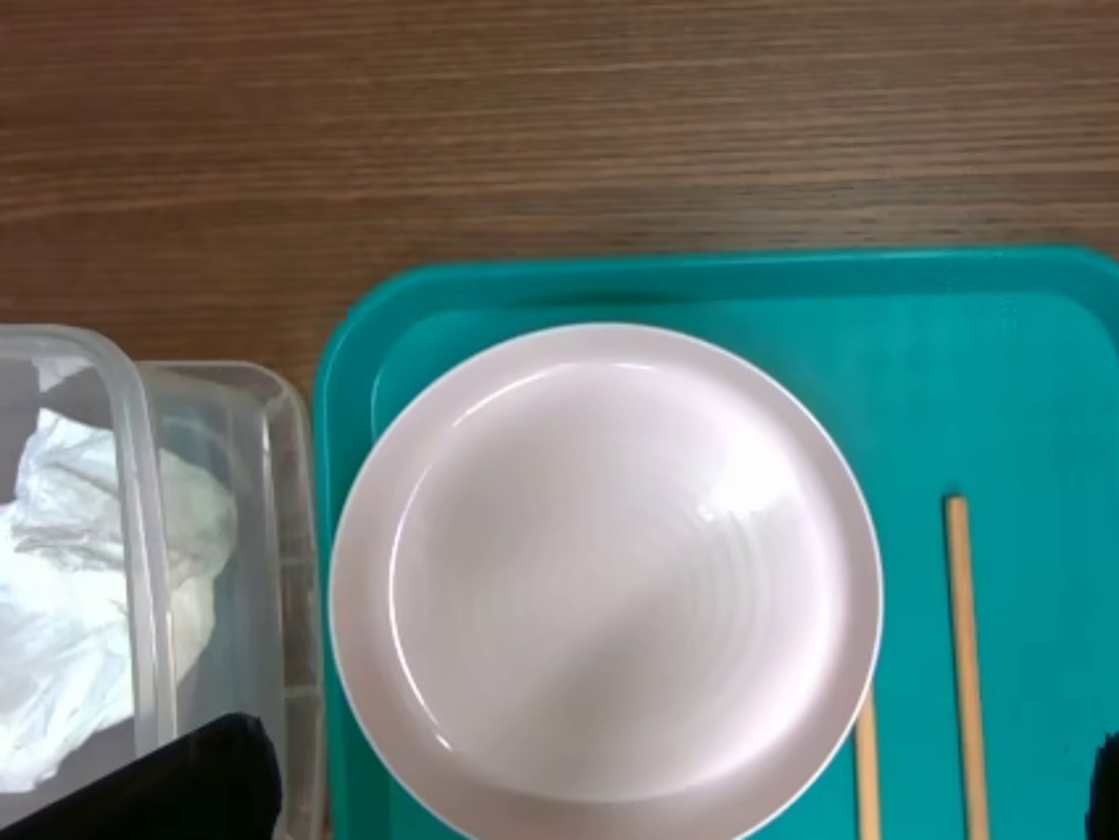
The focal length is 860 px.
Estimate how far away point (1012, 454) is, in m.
0.308
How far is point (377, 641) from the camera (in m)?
0.295
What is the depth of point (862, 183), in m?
0.308
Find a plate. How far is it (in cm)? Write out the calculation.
Pixel: (606, 588)
Opposite edges: (330, 599), (880, 599)
Size in pixels = 880 - 330 = 550 px
Actual size: about 18.5 cm
Distance = focal length * actual size / size in pixels = 860 * 18.5 / 550 = 28.9 cm
